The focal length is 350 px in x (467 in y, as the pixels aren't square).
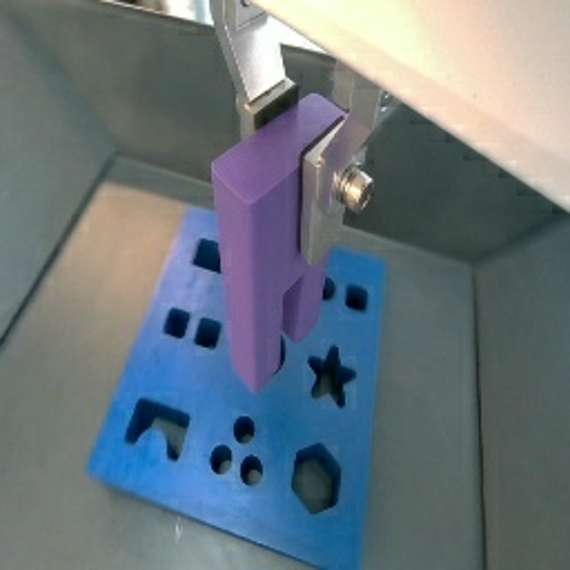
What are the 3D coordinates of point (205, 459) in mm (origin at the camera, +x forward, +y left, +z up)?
(292, 61, -111)

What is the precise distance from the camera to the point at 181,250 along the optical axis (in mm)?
377

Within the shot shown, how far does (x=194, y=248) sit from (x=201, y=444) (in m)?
0.16

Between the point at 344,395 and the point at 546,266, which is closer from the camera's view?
the point at 344,395

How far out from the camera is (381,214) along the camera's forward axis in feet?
1.45

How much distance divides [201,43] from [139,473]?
34.2 centimetres

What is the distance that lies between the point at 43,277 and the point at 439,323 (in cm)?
47.5

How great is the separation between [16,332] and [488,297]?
54.2 centimetres

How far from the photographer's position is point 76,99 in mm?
471

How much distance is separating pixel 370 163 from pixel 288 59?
13.0 centimetres

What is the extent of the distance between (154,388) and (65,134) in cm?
31.2

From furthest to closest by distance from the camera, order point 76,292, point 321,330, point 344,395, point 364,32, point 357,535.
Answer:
point 76,292 → point 321,330 → point 344,395 → point 357,535 → point 364,32

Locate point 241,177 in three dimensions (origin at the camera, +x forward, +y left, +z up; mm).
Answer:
(117, 12, 27)

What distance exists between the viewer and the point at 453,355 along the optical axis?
392 millimetres

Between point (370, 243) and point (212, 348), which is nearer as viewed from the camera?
point (212, 348)

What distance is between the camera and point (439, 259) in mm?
445

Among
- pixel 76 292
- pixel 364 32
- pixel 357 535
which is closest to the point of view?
pixel 364 32

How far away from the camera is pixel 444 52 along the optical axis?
0.210 ft

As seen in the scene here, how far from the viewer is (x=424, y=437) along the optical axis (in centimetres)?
35.4

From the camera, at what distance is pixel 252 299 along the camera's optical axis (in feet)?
0.46

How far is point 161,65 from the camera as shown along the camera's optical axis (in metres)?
0.42

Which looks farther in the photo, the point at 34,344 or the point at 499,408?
the point at 34,344

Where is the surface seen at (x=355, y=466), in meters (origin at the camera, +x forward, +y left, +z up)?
(0.294, -0.065, -0.116)
